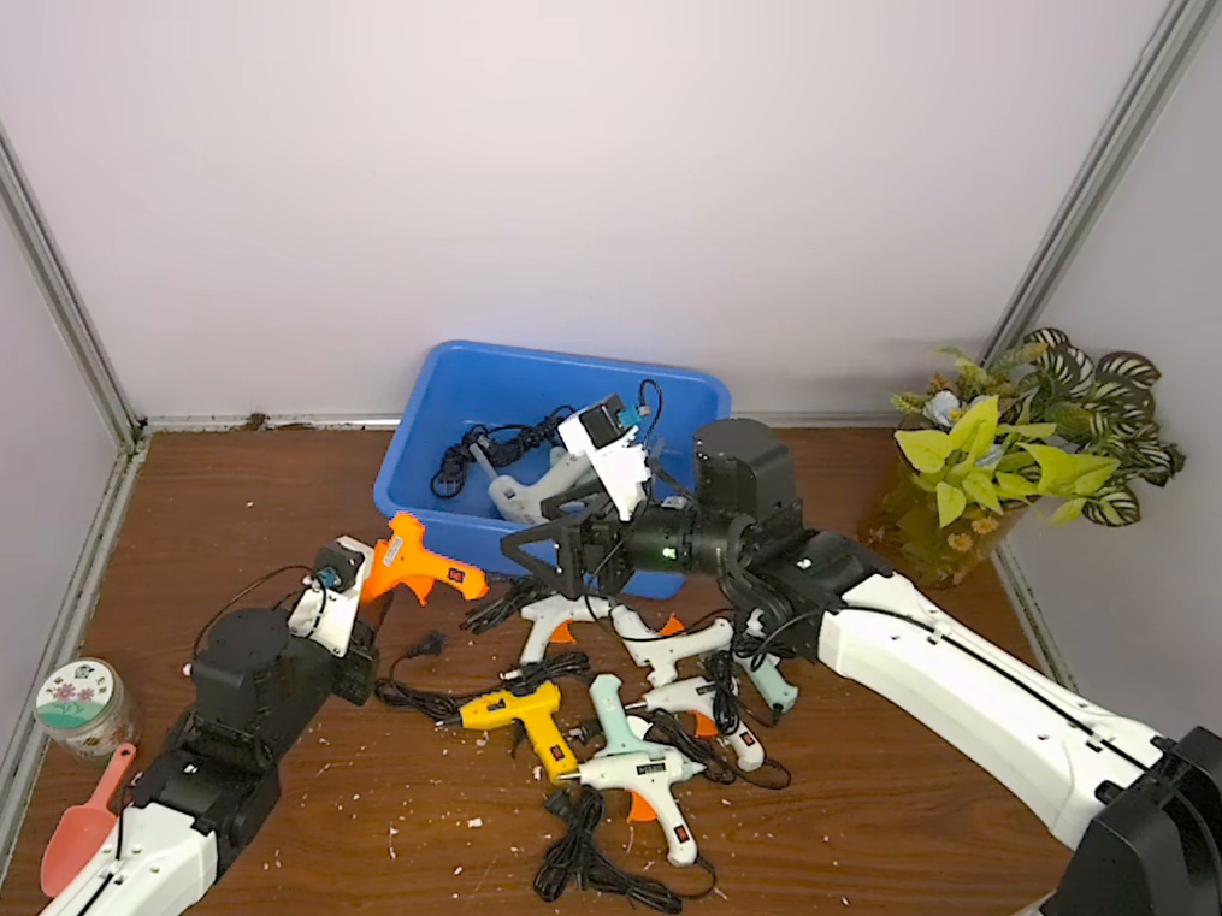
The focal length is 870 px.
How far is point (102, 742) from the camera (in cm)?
89.1
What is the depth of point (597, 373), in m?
1.14
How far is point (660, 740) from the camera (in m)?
0.93
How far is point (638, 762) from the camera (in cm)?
87.6
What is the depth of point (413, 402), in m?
1.10
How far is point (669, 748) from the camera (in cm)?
90.1
